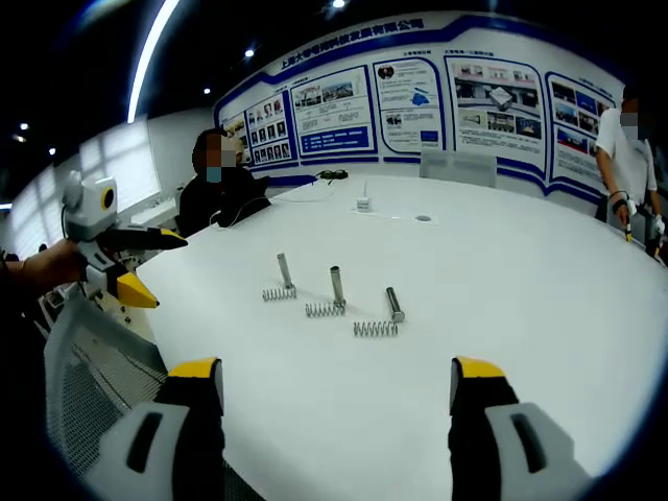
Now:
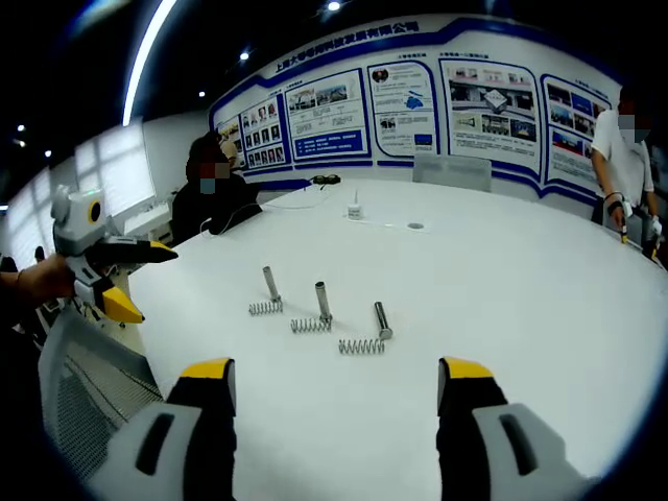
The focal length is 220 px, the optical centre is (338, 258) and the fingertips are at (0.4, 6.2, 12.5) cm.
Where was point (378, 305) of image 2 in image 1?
[390, 290]
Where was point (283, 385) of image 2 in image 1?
[297, 368]
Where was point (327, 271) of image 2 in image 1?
[339, 259]
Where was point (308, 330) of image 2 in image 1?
[322, 314]
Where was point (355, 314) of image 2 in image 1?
[367, 299]
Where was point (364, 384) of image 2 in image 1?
[379, 365]
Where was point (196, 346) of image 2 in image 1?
[209, 331]
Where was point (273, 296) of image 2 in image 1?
[287, 283]
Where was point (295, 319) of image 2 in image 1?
[310, 304]
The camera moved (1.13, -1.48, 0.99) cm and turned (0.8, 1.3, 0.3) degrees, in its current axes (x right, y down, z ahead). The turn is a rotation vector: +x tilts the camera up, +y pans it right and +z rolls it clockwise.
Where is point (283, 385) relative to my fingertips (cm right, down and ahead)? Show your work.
Same point in image 1: (297, 368)
Lens distortion: too large to triangulate
Depth by eye ≈ 20.0 cm
Right of the camera ≈ -5.8 cm
Down from the camera ≈ 13.6 cm
From the fingertips = (right, down, depth) − fingertips = (-5.8, 13.6, 20.0) − (0.4, 6.2, 12.5) = (-6.2, 7.4, 7.5) cm
If I closed now, would that point be between the fingertips? no
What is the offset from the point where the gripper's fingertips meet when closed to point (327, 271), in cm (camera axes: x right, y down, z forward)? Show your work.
Same point in image 1: (339, 259)
Lens distortion: small
Without the rotation = (339, 259) rotated by (-0.8, -1.3, -0.3) degrees = (334, 262)
Disparity in y = 262 − 271 = -9 px, too small to triangulate
Depth by eye ≈ 39.1 cm
Right of the camera ≈ -1.9 cm
Down from the camera ≈ 2.5 cm
From the fingertips = (right, down, depth) − fingertips = (-1.9, 2.5, 39.1) − (0.4, 6.2, 12.5) = (-2.3, -3.7, 26.6) cm
If I closed now, would that point be between the fingertips? no
